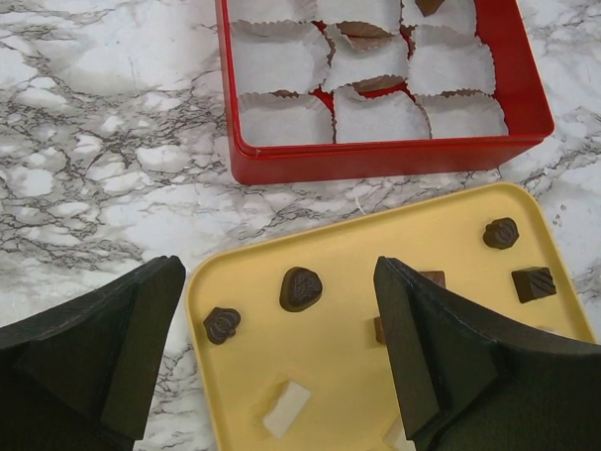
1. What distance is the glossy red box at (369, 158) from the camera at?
284 mm.
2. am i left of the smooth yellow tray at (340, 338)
yes
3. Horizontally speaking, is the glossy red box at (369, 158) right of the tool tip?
yes
